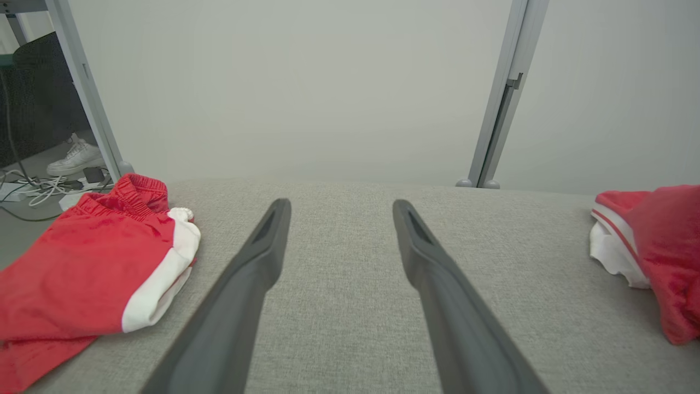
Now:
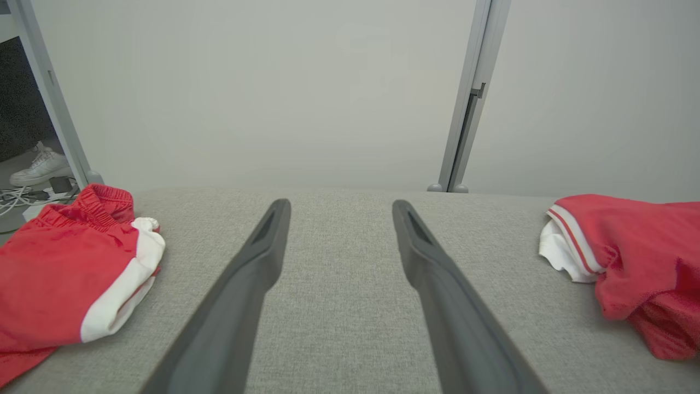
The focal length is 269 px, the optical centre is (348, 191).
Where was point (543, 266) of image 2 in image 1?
[596, 269]
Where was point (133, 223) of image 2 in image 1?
[169, 213]
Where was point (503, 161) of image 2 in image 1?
[539, 156]
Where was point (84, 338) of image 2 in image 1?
[125, 328]
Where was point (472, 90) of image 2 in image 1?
[508, 80]
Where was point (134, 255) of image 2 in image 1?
[172, 245]
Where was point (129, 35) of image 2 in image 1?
[160, 27]
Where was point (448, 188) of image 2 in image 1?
[478, 184]
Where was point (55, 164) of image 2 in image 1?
[88, 155]
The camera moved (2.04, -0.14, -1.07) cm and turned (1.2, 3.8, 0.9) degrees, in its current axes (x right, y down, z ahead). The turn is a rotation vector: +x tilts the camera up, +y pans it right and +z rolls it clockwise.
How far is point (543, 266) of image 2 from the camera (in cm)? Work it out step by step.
Match in image 1: (596, 269)
Lens distortion: too large to triangulate
Estimated depth: about 27.3 cm
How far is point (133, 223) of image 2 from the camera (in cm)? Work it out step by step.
Match in image 1: (169, 213)
Lens distortion: small
Corrected for the turn = (169, 213) rotated by (-1.2, -3.8, -0.9) degrees = (142, 223)
Shift in x = 142 - 133 = 9 px, too small to triangulate
Estimated depth: about 28.2 cm
